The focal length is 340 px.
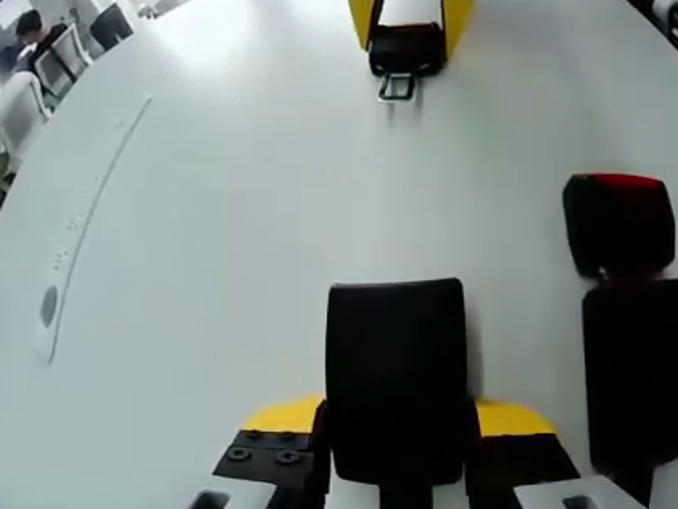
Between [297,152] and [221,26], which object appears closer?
[297,152]

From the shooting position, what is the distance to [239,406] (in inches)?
5.53

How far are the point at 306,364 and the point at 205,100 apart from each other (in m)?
0.23

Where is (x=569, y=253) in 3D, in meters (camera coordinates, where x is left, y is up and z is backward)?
(-0.101, -0.001, -0.126)

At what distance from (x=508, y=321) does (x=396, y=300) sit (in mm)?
53

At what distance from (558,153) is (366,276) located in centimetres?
11.9

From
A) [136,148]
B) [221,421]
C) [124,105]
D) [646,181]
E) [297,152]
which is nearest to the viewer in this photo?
[646,181]

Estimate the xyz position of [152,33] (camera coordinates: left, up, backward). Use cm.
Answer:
(35.0, 37.5, -44.4)

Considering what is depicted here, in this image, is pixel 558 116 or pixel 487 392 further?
pixel 558 116

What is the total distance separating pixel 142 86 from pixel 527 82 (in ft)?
1.31

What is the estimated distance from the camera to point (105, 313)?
188 mm

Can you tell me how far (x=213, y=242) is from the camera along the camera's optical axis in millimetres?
182

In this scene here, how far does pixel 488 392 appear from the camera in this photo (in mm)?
115

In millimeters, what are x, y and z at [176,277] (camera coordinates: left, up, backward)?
(94, -14, -180)

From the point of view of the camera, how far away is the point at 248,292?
0.16m

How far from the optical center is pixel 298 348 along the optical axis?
5.68 inches

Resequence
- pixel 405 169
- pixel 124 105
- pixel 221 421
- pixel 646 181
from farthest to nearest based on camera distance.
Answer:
pixel 124 105 → pixel 405 169 → pixel 221 421 → pixel 646 181

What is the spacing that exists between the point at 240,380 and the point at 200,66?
299 mm

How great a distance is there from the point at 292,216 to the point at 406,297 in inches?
3.44

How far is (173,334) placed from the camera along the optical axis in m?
0.17

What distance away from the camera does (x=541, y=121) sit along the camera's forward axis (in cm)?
15.8

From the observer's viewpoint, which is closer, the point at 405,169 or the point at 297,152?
the point at 405,169

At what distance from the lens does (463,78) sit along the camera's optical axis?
187mm
